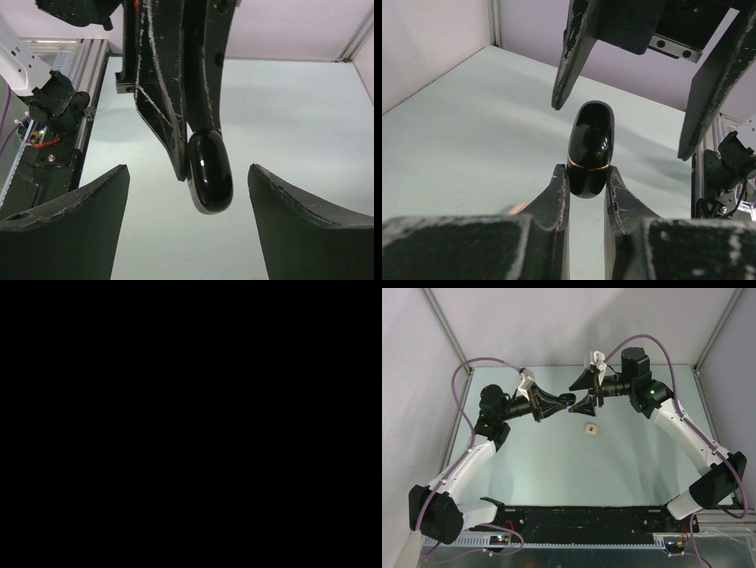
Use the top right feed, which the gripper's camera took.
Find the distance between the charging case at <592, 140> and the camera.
Maybe 12.0 cm.
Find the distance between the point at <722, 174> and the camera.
Maybe 53.1 cm.
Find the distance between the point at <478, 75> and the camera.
Maybe 73.9 cm.
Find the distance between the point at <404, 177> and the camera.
Maybe 49.2 cm.
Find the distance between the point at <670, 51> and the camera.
Maybe 17.5 cm.
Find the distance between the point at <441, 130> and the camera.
Maybe 58.3 cm.
